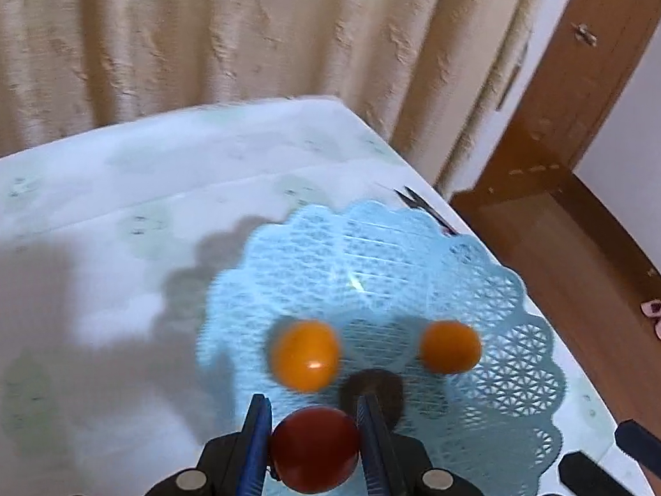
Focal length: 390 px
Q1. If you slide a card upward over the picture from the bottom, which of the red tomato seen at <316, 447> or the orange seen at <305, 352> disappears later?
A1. the orange

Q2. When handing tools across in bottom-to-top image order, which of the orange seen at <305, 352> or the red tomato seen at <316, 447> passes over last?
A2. the orange

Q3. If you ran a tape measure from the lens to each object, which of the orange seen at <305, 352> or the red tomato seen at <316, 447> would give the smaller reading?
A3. the red tomato

